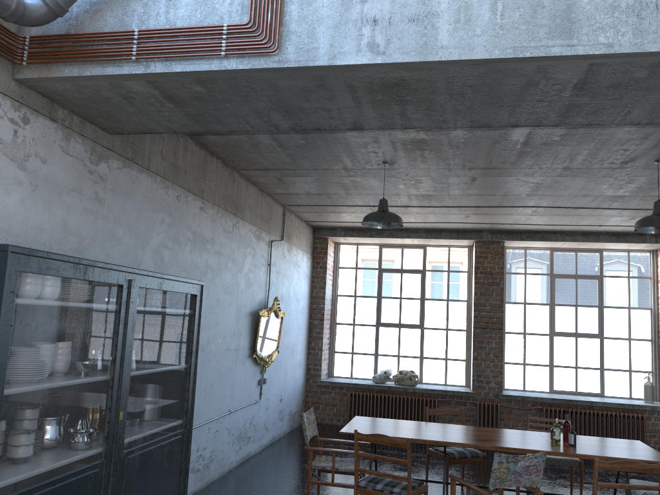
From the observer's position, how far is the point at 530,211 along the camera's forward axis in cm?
905

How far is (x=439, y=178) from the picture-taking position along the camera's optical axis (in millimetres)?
7353

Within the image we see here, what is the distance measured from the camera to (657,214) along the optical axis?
6.02 metres

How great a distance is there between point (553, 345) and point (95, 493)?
9.66 metres

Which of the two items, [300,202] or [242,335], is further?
[300,202]

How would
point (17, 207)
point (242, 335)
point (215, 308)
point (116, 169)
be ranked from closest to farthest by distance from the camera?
1. point (17, 207)
2. point (116, 169)
3. point (215, 308)
4. point (242, 335)

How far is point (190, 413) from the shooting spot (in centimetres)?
496

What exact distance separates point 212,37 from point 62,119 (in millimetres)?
1490

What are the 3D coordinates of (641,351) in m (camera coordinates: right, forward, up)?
(5.98, 10.96, -2.00)

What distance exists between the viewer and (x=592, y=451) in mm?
5470

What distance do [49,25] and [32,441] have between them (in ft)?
8.31

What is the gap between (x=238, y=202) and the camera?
24.8ft

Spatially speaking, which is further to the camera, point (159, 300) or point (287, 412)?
point (287, 412)

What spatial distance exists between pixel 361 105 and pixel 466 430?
13.2 ft

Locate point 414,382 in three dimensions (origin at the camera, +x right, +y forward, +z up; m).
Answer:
(1.63, 11.00, -2.60)

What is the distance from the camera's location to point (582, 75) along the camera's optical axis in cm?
317

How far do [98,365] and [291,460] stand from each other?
5122 millimetres

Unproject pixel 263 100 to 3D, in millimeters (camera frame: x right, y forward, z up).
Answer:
(-443, 3795, 974)

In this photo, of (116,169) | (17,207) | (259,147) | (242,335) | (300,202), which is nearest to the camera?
(17,207)

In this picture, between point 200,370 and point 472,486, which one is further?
point 200,370

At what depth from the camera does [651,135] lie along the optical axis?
5405 millimetres

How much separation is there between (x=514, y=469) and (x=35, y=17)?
4.77m

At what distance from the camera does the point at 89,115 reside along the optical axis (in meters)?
4.25
